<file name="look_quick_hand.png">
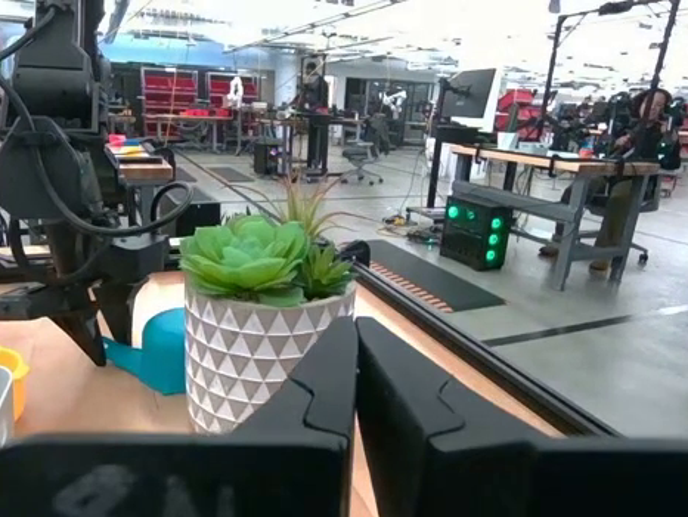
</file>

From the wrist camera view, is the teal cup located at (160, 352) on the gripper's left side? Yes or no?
yes
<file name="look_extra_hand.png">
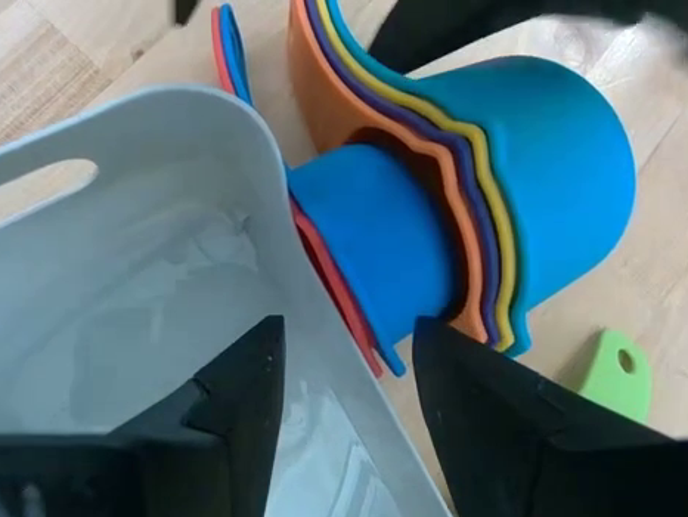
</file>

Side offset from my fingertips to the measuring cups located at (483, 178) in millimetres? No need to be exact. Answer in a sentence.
Measured sideways from the fingers, the position of the measuring cups located at (483, 178) is 31 millimeters to the right.
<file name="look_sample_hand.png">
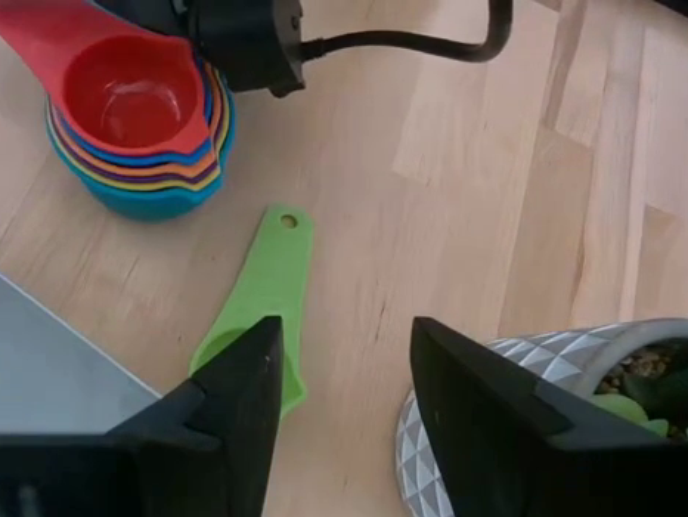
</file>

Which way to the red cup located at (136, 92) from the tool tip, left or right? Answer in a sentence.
From the hand's current position, the red cup located at (136, 92) is to the left.
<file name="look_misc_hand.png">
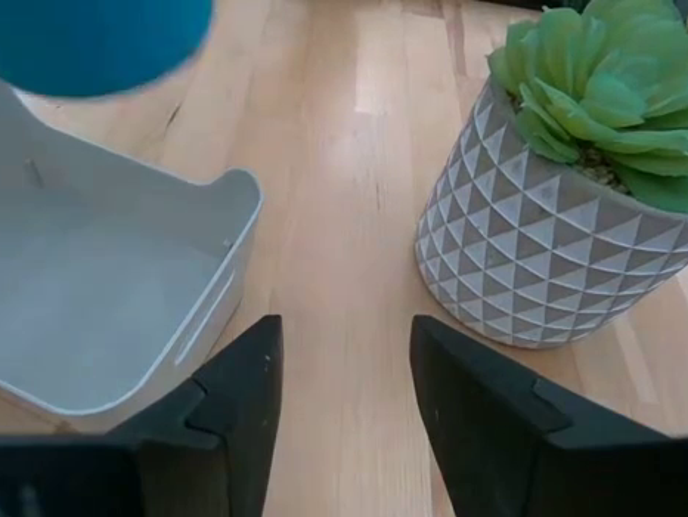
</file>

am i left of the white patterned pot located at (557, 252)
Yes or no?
yes
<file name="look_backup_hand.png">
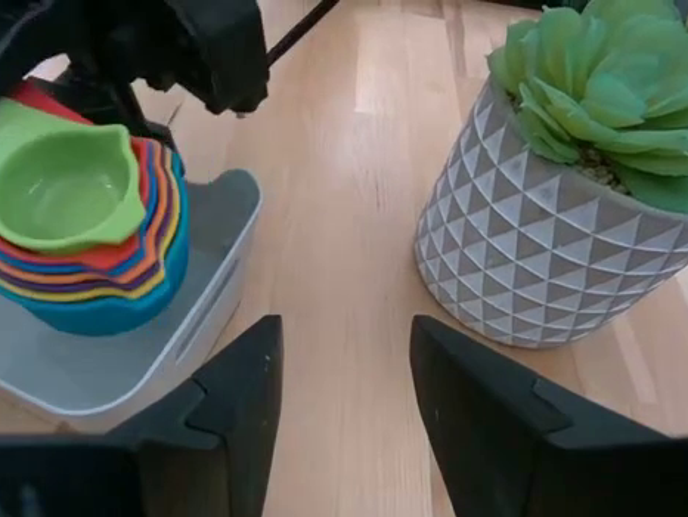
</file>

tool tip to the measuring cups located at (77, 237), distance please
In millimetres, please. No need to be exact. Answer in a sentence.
From the fingertips, the distance to the measuring cups located at (77, 237) comes to 106 millimeters.
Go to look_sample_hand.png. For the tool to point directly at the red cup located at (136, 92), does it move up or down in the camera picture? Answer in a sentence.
In my own camera frame, to point at the red cup located at (136, 92) I have to go up.
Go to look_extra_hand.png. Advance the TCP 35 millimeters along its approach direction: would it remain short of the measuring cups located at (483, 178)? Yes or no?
no
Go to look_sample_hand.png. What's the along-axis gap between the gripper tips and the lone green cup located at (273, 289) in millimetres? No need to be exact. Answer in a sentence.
Depth-wise, along the approach, the lone green cup located at (273, 289) lies in front of the fingers by 136 millimeters.
